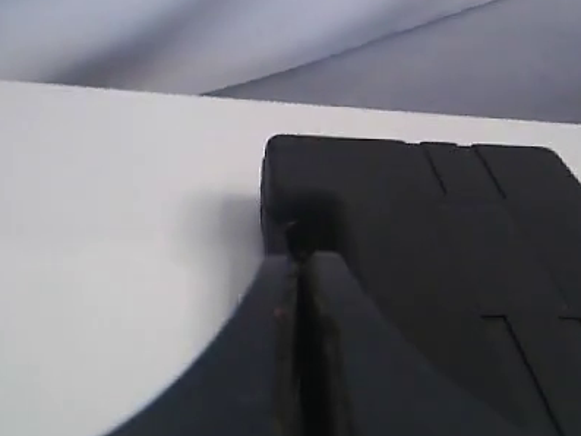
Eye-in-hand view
(1) Which has more distance from the camera: the spot at pixel x=328, y=128 or the spot at pixel x=321, y=240? Format: JSON
Solution: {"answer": "spot at pixel x=328, y=128"}
(2) How far is the spot at pixel x=142, y=51 from where the picture was taken? Use cm. Roughly is fine. Format: JSON
Solution: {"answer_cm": 86}
(3) i need the depth for the spot at pixel x=392, y=284
Use cm. Roughly is fine. Format: JSON
Solution: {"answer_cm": 38}
(4) how much further is the spot at pixel x=362, y=75 than the spot at pixel x=387, y=400 from the cam
Use cm. Roughly is fine. Format: JSON
Solution: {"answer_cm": 85}
(5) Estimate the camera's range to the spot at pixel x=324, y=353. Use cm. Roughly is fine. Format: JSON
Solution: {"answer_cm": 9}
(6) How far apart, point to point, are the spot at pixel x=321, y=240 and the spot at pixel x=387, y=400? Use cm. Roughly is fine. Format: JSON
Solution: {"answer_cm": 38}
